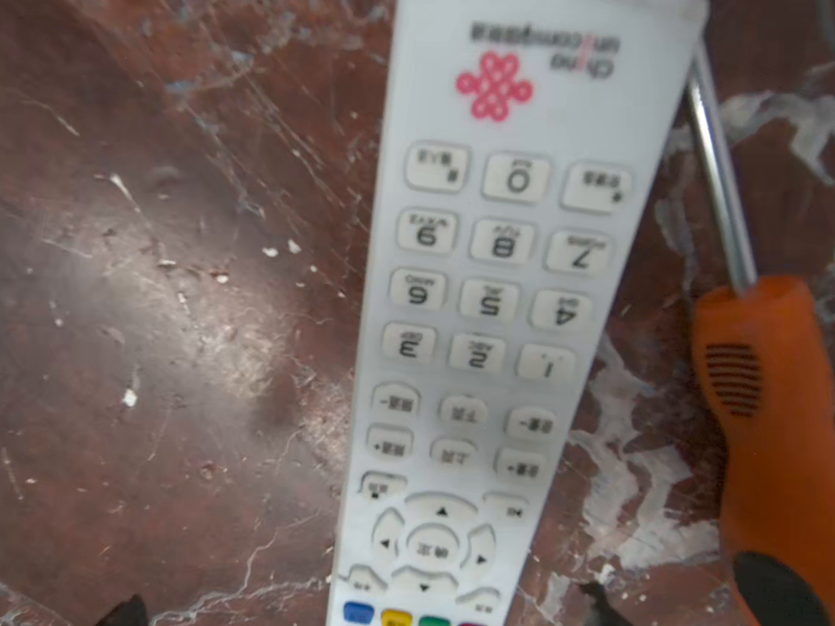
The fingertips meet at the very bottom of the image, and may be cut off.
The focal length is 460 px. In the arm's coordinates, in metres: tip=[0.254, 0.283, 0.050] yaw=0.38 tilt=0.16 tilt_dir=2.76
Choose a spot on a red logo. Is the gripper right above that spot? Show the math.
Red logo: pixel (495, 86)
Spot straight below the gripper: (362, 537)
Error right in the picture ≈ 0.023 m
Error up in the picture ≈ 0.095 m
Picture right, in the arm's axes = (cos(yaw), sin(yaw)) = (cos(0.38), sin(0.38)) = (0.929, 0.371)
Picture up, in the arm's axes = (-sin(yaw), cos(yaw)) = (-0.371, 0.929)
Move = error right × picture right + error up × picture up = 0.023 × (0.929, 0.371) + 0.095 × (-0.371, 0.929) = (-0.014, 0.097) m
New position = tip + move = (0.254, 0.283) + (-0.014, 0.097) = (0.240, 0.380) m
Length of the move = √((-0.014)² + 0.097²) = 0.098 m
Lined up (within 0.02 m)? 0.098 ≥ 0.02, so no
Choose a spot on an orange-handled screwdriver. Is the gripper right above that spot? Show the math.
Orange-handled screwdriver: pixel (790, 481)
Spot straight below the gripper: (362, 537)
Error right in the picture ≈ 0.092 m
Error up in the picture ≈ 0.023 m
Picture right, in the arm's axes = (cos(yaw), sin(yaw)) = (cos(0.38), sin(0.38)) = (0.929, 0.371)
Picture up, in the arm's axes = (-sin(yaw), cos(yaw)) = (-0.371, 0.929)
Move = error right × picture right + error up × picture up = 0.092 × (0.929, 0.371) + 0.023 × (-0.371, 0.929) = (0.077, 0.055) m
New position = tip + move = (0.254, 0.283) + (0.077, 0.055) = (0.331, 0.338) m
Length of the move = √(0.077² + 0.055²) = 0.095 m
Lined up (within 0.02 m)? 0.095 ≥ 0.02, so no
